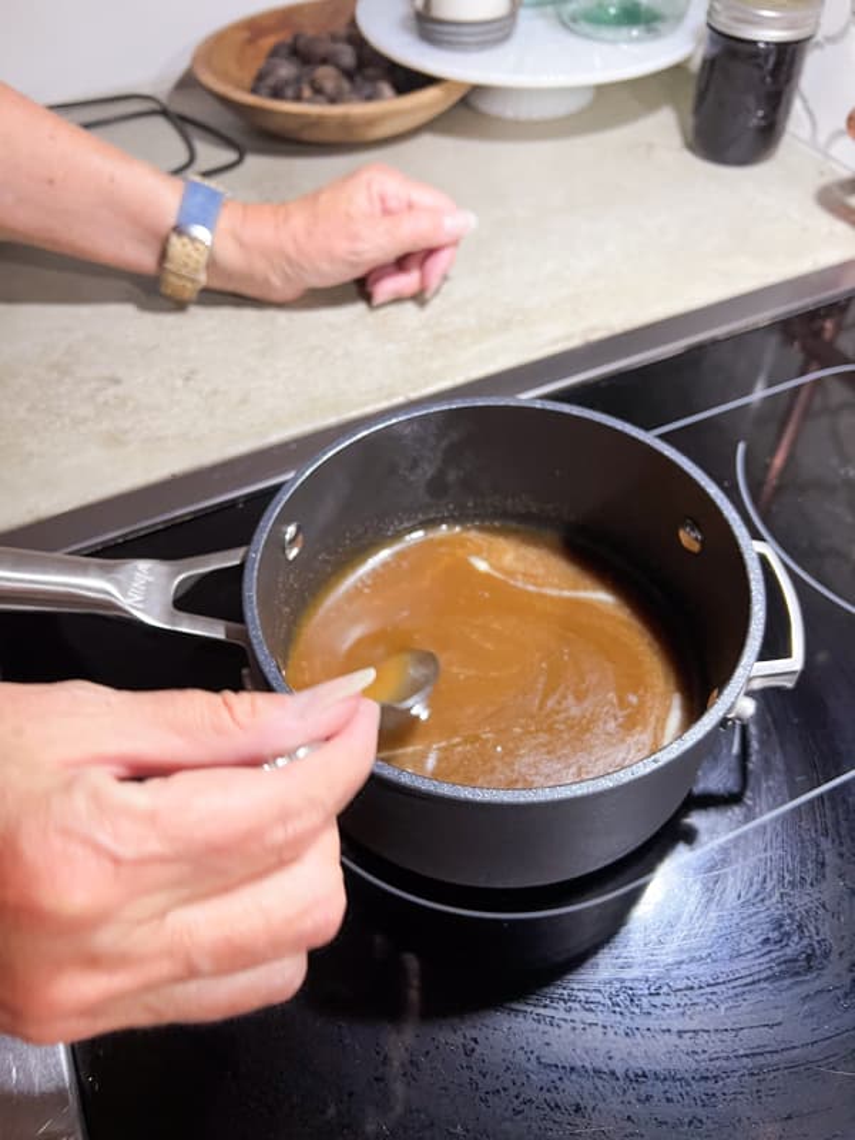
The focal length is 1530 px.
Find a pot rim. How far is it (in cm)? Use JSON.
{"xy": [550, 790], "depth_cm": 52.2}
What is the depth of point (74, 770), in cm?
49.6
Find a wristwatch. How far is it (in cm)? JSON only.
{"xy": [191, 241], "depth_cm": 77.0}
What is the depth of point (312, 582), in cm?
66.6
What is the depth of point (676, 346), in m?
0.756
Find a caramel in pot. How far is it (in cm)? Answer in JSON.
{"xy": [502, 656], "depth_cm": 64.5}
